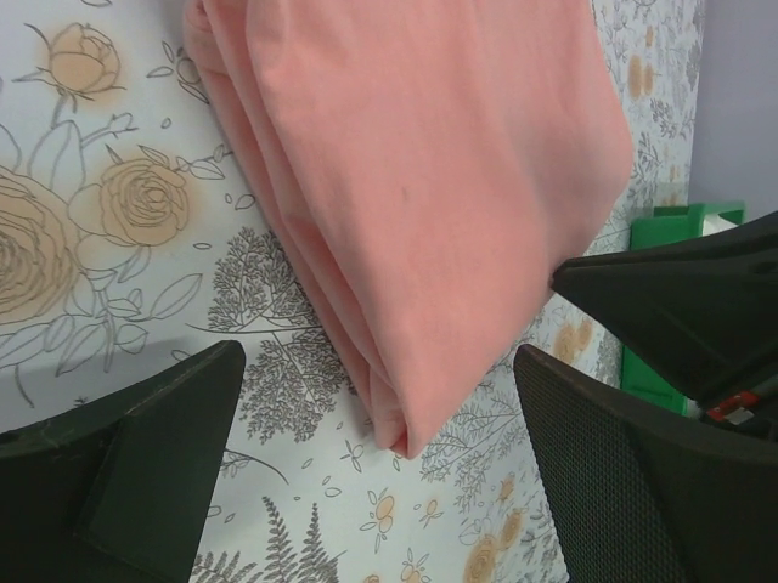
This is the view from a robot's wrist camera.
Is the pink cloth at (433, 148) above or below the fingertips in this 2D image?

above

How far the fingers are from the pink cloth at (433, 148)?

0.084 metres

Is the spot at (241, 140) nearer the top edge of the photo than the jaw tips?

yes

